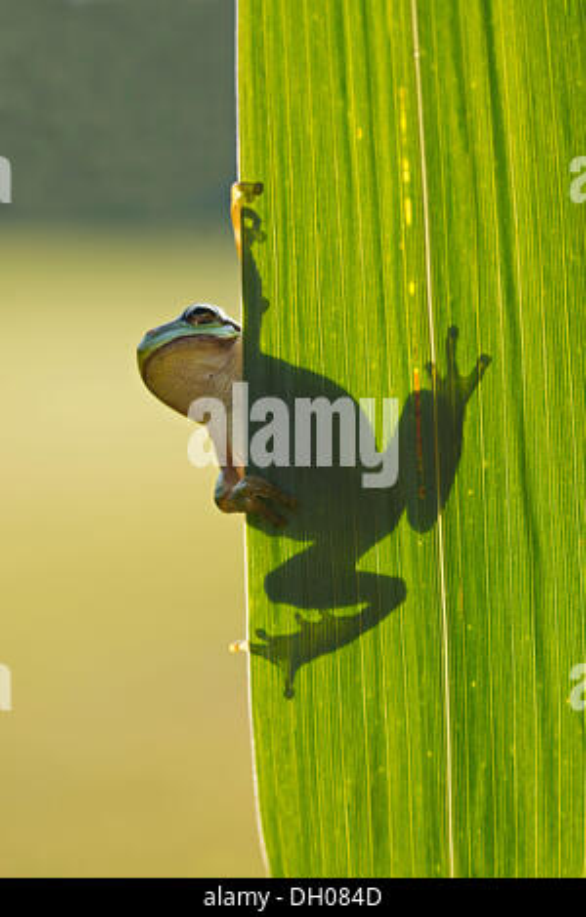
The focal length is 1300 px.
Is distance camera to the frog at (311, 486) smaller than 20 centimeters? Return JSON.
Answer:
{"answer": true}
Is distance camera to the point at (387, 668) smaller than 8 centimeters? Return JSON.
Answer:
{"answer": false}
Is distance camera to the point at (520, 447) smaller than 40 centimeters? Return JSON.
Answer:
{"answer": true}
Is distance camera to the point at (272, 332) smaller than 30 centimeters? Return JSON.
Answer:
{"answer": true}
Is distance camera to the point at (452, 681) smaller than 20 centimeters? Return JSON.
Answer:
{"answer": true}
